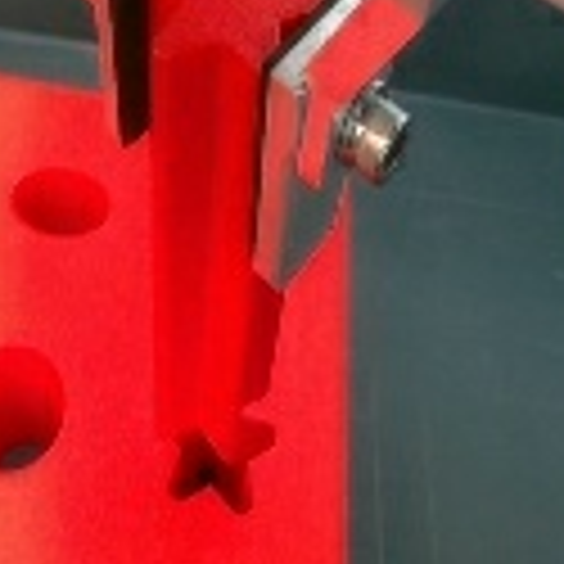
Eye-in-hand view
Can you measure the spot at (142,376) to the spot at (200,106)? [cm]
I'd say 11.6 cm.
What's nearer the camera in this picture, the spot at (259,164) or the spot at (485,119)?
The spot at (259,164) is closer to the camera.
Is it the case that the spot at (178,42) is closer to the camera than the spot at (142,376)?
Yes
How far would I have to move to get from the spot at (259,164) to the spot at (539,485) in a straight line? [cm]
Just about 21.1 cm.
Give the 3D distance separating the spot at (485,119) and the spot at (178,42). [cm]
Roughly 30.5 cm in a straight line.
